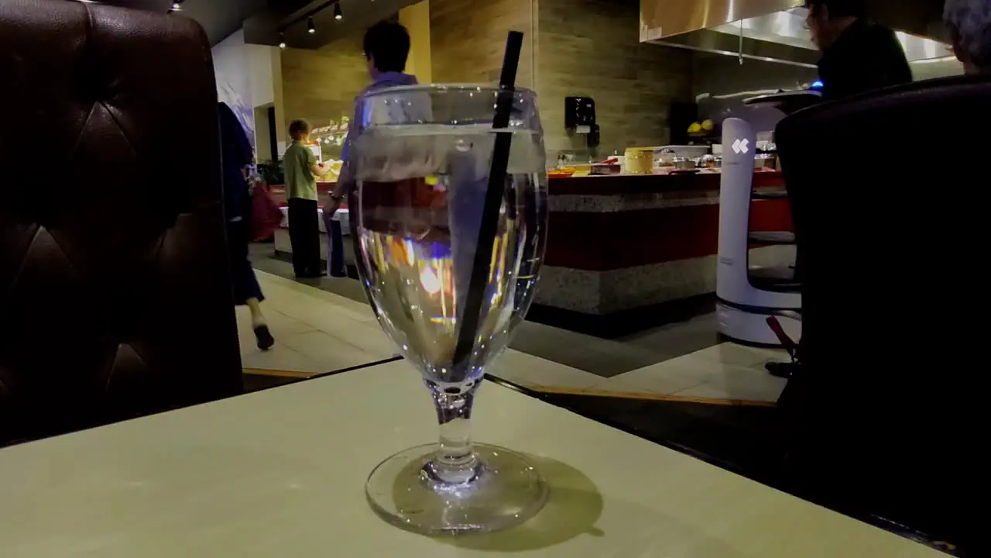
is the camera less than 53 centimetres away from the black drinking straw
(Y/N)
Y
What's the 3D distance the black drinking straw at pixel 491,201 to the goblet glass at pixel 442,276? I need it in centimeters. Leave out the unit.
3.5
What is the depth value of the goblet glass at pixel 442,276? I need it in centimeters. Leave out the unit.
38.0
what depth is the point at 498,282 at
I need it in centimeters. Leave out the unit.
38.5
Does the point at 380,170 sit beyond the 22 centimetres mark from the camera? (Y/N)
Y
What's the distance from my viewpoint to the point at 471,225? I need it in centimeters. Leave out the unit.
37.9
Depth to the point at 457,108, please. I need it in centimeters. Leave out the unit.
38.2
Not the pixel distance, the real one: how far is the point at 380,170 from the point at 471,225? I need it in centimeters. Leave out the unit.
4.3
